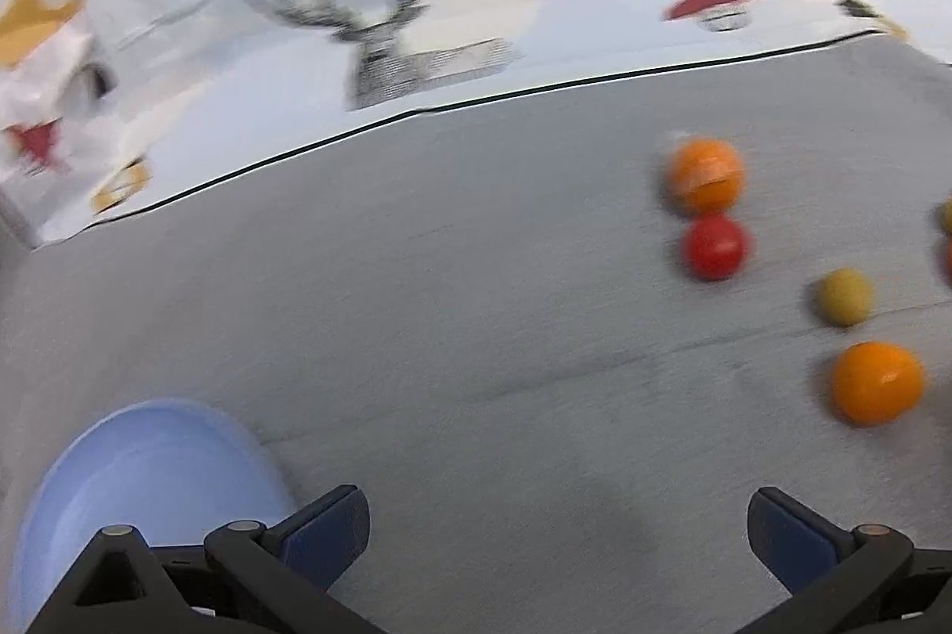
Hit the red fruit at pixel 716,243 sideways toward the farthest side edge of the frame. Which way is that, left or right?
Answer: left
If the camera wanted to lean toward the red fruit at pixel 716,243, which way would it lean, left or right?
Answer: right
